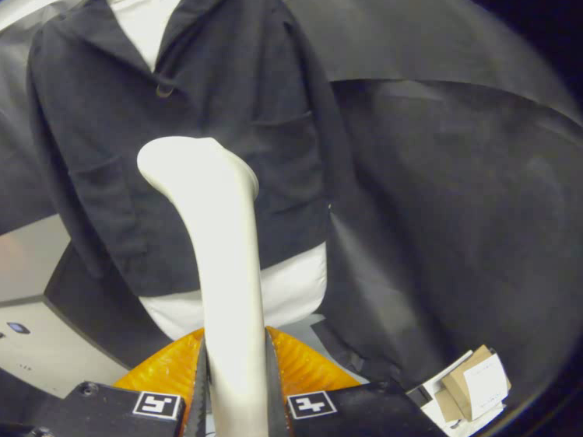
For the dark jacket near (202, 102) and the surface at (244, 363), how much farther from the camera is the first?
17.6 cm, approximately.

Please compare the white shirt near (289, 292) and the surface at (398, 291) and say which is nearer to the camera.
The white shirt near (289, 292) is nearer the lens.

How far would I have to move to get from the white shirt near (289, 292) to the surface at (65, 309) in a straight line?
Roughly 36.6 cm in a straight line.

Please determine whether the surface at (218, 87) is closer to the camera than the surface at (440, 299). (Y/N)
Y

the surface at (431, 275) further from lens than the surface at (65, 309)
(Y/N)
Y

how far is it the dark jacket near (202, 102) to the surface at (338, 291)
It comes to 101.9 cm.

